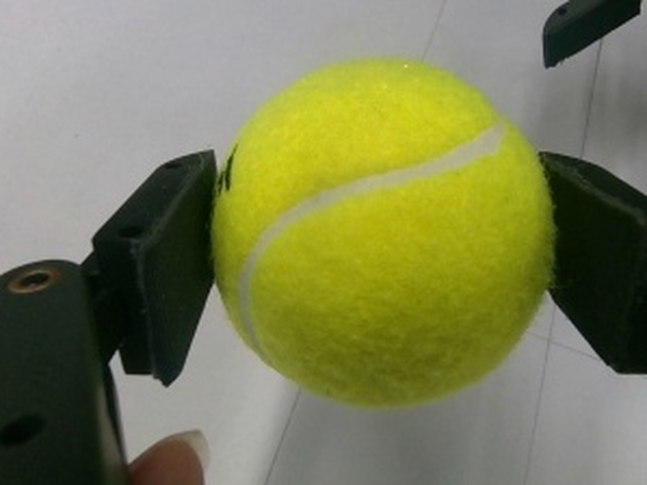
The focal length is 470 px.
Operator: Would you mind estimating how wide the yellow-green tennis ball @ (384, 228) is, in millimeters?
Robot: That'd be about 66 mm.
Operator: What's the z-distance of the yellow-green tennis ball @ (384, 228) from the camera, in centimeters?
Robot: That's 7.7 cm.
